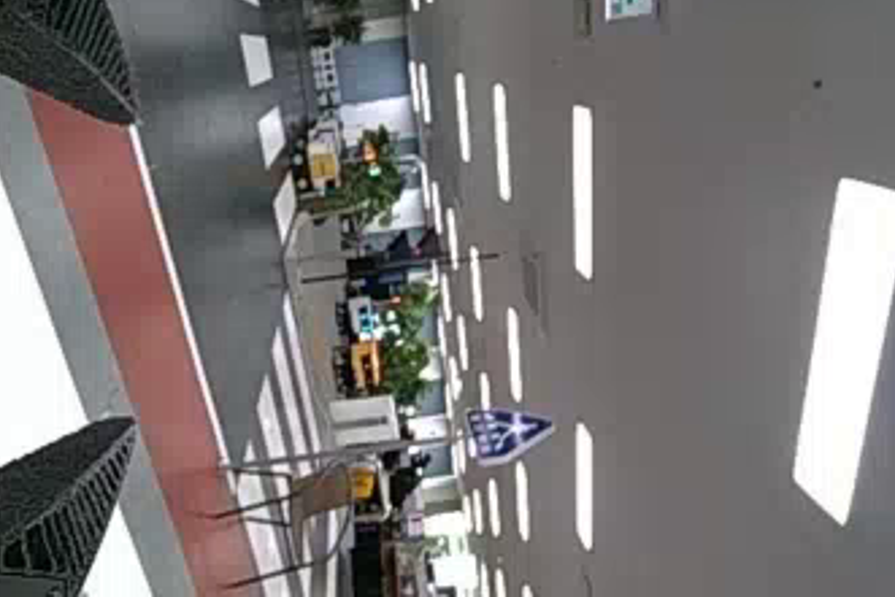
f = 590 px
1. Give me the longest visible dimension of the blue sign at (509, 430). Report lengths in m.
0.454
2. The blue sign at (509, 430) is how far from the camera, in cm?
342.9
